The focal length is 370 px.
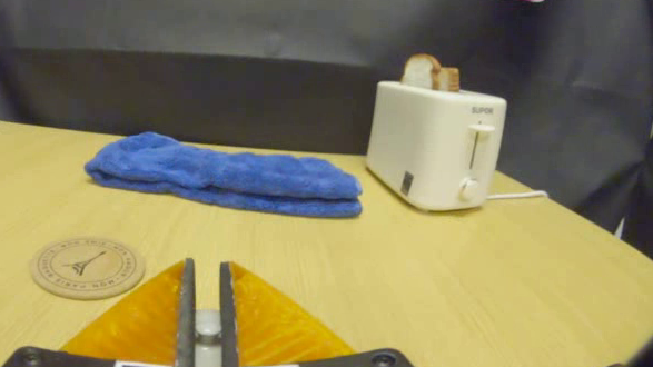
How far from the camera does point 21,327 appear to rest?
13.8 cm

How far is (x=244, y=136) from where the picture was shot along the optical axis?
0.62 m

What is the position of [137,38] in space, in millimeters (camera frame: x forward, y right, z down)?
(527, -334, -296)

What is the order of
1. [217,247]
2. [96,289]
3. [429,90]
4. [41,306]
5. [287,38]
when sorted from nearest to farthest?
[41,306]
[96,289]
[217,247]
[429,90]
[287,38]

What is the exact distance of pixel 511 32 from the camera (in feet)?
1.85

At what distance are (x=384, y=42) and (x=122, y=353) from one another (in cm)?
60.9

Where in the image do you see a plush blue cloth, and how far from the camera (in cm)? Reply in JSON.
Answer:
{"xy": [227, 174], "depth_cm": 39.7}

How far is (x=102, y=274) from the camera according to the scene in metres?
0.21

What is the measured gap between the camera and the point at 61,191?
319 mm

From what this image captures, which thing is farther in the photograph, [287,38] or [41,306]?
[287,38]

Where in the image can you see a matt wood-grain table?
(498, 296)

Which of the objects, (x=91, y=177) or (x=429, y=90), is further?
(x=429, y=90)

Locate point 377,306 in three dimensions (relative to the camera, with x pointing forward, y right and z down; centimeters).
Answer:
(25.3, 4.4, 10.4)

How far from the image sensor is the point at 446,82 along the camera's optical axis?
0.47 m

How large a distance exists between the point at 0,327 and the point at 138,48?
58.2cm

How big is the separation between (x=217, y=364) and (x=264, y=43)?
579 millimetres

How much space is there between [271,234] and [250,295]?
0.728 feet

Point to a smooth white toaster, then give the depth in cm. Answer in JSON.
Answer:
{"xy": [435, 145], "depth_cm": 41.1}

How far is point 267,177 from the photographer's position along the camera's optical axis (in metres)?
0.40

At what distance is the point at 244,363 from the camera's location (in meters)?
0.09

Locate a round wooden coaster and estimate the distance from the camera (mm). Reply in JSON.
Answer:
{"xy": [87, 267], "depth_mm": 212}
